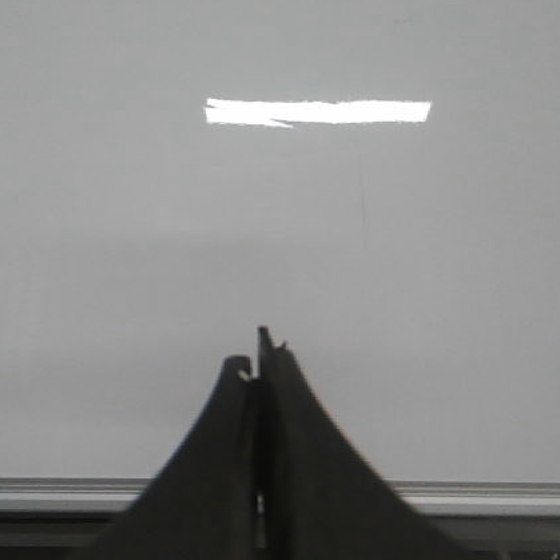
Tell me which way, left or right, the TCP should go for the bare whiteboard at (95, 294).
Left.
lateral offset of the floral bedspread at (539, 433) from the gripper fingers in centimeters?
No floral bedspread in this image.
